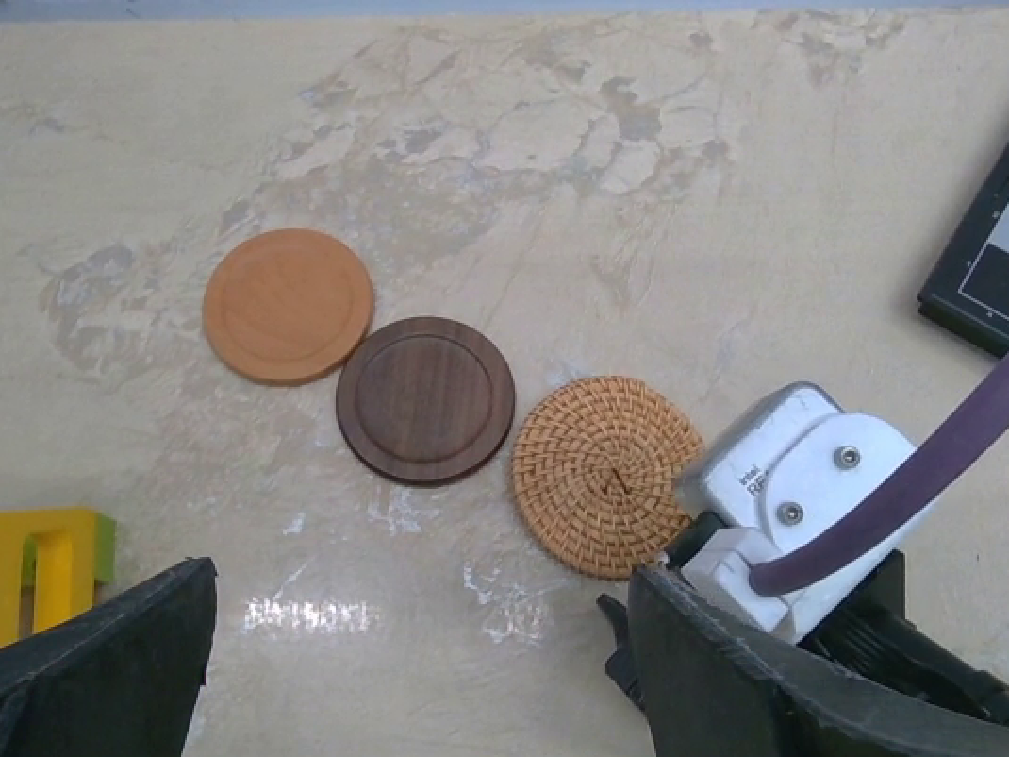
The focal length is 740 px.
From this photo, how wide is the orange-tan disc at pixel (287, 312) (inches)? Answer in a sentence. The real width of the orange-tan disc at pixel (287, 312) is roughly 3 in.
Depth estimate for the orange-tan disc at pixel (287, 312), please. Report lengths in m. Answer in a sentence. The orange-tan disc at pixel (287, 312) is at a depth of 0.38 m.
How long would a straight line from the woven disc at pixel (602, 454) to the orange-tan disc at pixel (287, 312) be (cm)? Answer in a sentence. The woven disc at pixel (602, 454) and the orange-tan disc at pixel (287, 312) are 18 cm apart.
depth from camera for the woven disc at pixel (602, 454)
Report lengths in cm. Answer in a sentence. The distance between the lens and the woven disc at pixel (602, 454) is 36 cm.
